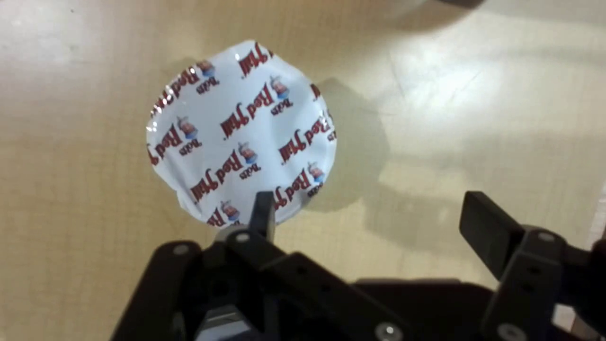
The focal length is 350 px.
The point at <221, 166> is 8.4 cm above the work surface.
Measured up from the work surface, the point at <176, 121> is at 8.3 cm.
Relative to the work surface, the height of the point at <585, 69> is 0.0 cm.
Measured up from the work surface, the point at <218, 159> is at 8.4 cm.
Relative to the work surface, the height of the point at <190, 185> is 8.4 cm.
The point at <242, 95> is 8.3 cm above the work surface.
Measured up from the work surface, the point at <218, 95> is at 8.3 cm.
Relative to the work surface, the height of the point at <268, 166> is 8.3 cm.
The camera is 26.6 cm above the work surface.
